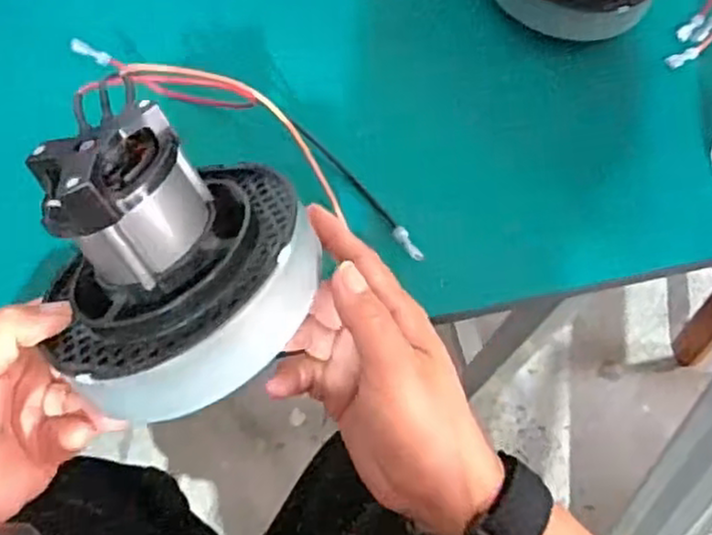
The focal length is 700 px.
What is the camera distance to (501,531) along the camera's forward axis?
309 millimetres

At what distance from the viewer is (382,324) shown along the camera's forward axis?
312mm

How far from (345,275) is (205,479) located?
838 mm

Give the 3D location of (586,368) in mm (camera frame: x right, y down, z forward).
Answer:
(372, 154, 1186)

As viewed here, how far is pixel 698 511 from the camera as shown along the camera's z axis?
713mm

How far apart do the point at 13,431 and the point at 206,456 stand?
2.513 feet

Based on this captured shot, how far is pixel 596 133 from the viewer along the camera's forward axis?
0.484 metres

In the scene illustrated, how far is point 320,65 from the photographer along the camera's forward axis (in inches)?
19.39

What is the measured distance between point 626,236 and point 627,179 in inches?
1.56

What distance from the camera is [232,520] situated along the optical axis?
3.512ft

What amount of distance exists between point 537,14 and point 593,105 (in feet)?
0.250

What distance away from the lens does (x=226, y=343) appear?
0.287 meters

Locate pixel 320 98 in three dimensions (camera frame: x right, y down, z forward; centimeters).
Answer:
(-2.4, -11.9, 47.7)

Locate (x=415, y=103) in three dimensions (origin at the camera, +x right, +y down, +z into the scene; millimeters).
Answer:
(43, -120, 497)

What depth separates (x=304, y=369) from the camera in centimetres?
36.1

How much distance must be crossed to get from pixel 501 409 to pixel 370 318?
88.2 cm

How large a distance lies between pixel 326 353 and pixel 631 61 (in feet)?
1.024

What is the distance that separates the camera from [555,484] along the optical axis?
3.717 ft
